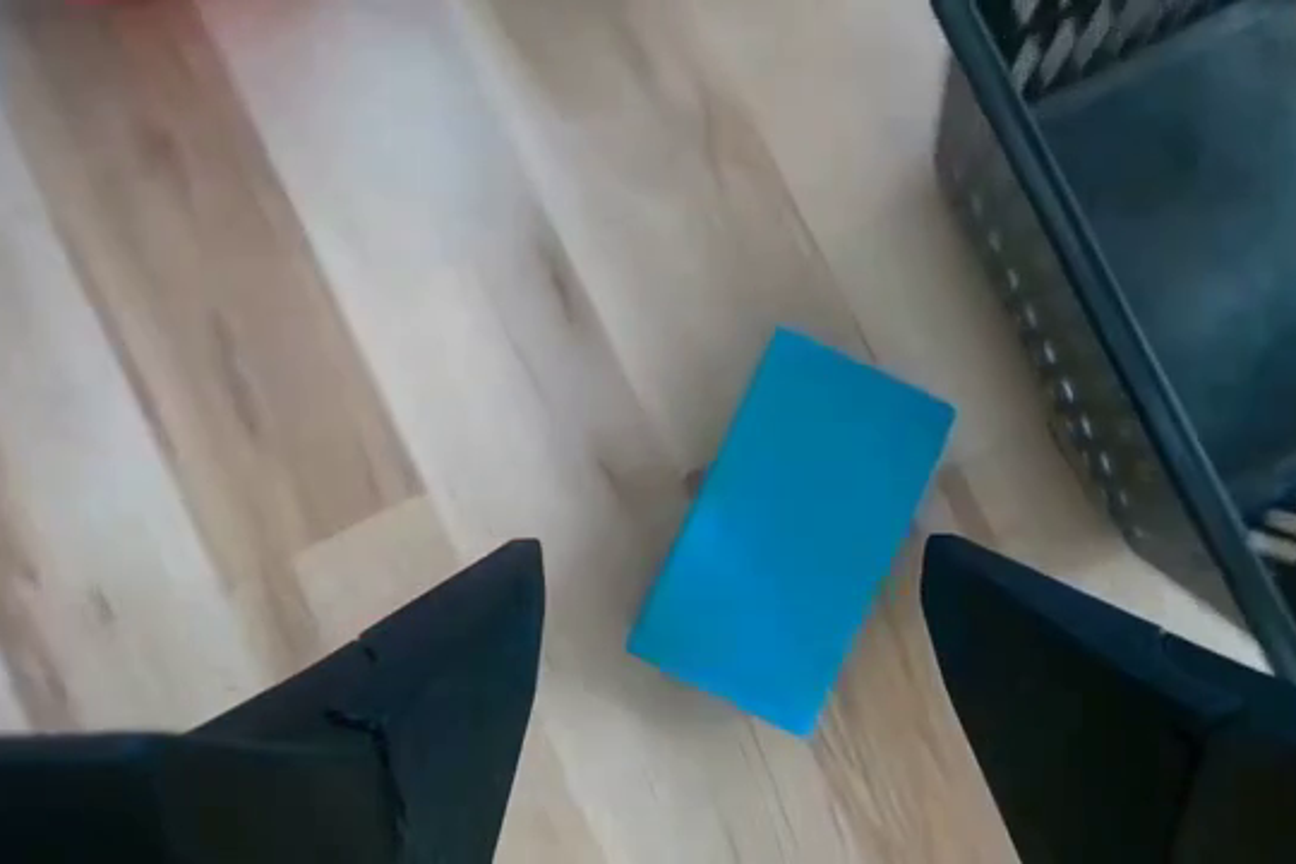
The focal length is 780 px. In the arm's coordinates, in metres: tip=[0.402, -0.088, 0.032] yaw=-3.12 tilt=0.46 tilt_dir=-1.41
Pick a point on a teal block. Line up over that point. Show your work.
Teal block: pixel (793, 529)
Spot straight below the gripper: (745, 556)
Gap right in the picture ≈ 0.007 m
Gap up in the picture ≈ 0.005 m
Picture right, in the arm's axes = (cos(yaw), sin(yaw)) = (cos(-3.12), sin(-3.12)) = (-1.000, -0.022)
Picture up, in the arm's axes = (-sin(yaw), cos(yaw)) = (0.022, -1.000)
Move = gap right × picture right + gap up × picture up = 0.007 × (-1.000, -0.022) + 0.005 × (0.022, -1.000) = (-0.007, -0.005) m
New position = tip + move = (0.402, -0.088) + (-0.007, -0.005) = (0.395, -0.093) m
Distance to move = √((-0.007)² + (-0.005)²) = 0.009 m
Lined up already (within 0.02 m)? 0.009 < 0.02, so yes
